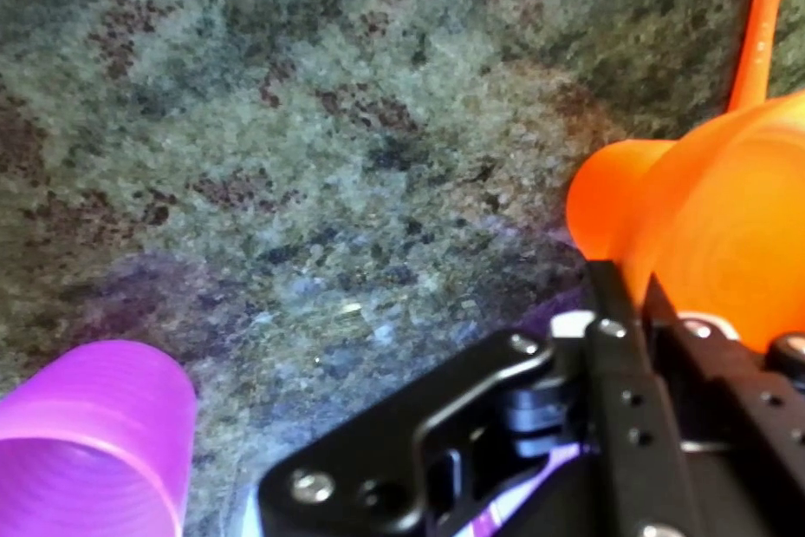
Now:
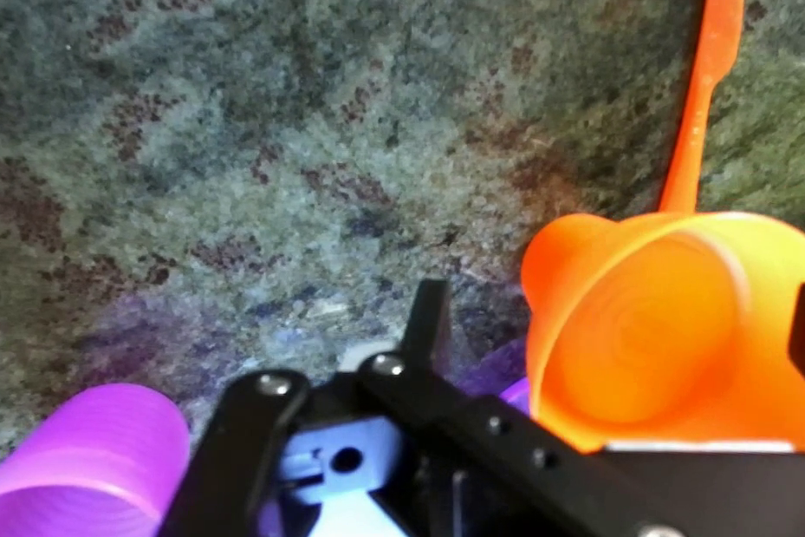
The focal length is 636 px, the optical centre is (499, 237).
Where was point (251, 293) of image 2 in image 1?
[263, 236]
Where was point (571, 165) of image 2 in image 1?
[621, 88]
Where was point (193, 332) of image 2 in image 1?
[198, 281]
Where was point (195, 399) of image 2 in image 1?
[202, 360]
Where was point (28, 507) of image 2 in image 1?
[11, 479]
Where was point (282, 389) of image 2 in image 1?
on the gripper
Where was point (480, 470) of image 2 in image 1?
on the gripper
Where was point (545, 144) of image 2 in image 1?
[591, 63]
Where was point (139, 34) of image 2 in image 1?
out of view
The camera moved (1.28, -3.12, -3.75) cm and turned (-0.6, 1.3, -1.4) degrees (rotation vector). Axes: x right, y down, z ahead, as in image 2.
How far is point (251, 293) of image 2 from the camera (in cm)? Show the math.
In image 1: (263, 236)
Lens distortion: small
Without the rotation = (263, 236) rotated by (0.6, -1.3, 1.4) degrees = (247, 223)
Shift in y = 223 − 293 = -70 px
Pixels from centre = 223 − 237 = -14 px
Depth = (focal length × move down − pixels from centre × move ahead) / shift = (636 × (-3.12) − (-14) × (-3.75)) / (-70) = (-1984.32 − 52.5) / (-70) = -2036.82 / (-70) = 29.1 cm
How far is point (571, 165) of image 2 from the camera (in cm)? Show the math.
In image 1: (621, 88)
Lens distortion: small
Without the rotation = (621, 88) rotated by (0.6, -1.3, 1.4) degrees = (610, 84)
Shift in y = 84 − 165 = -81 px
Pixels from centre = 84 − 237 = -153 px
Depth = (focal length × move down − pixels from centre × move ahead) / shift = (636 × (-3.12) − (-153) × (-3.75)) / (-81) = (-1984.32 − 573.75) / (-81) = -2558.07 / (-81) = 31.6 cm
